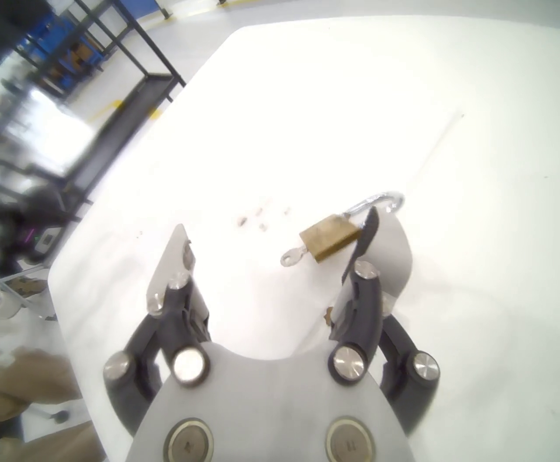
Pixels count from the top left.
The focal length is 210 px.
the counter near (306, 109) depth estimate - 9.8 inches
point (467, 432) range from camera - 4.1 inches
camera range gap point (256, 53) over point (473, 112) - 6.8 inches
